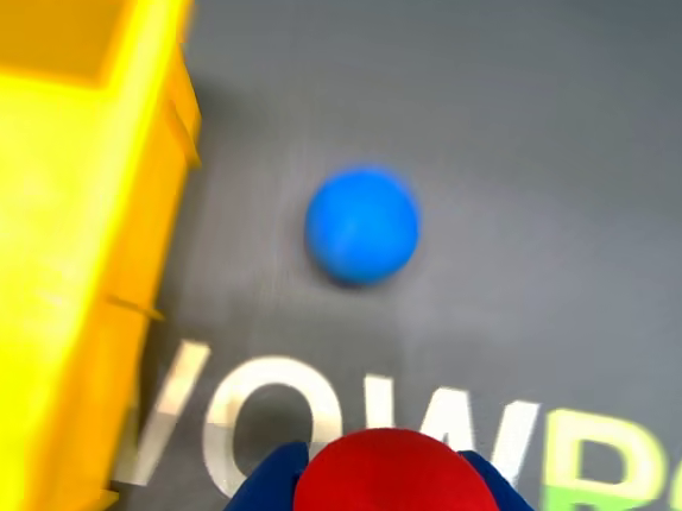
Let me check the distance from the surface at (210, 301) to the surface at (610, 35). No need to be exact.
=> 20 cm
Distance from camera: which is greater, the surface at (610, 35) or the surface at (259, 450)?
=> the surface at (610, 35)
Distance of the surface at (417, 67) from the lens? No need to be exact.
=> 17 cm
The surface at (582, 169) and the surface at (650, 454): distance? No need to be exact.
=> 10 cm
the depth at the surface at (650, 454)? No need to be exact.
=> 14 cm
Which is further off, the surface at (188, 434) or the surface at (582, 169)?
=> the surface at (582, 169)
Please give distance of the surface at (417, 67) from the surface at (259, 450). No need to be exact.
=> 16 cm
Is the surface at (210, 301) more distant from the camera than 10 cm?
=> yes
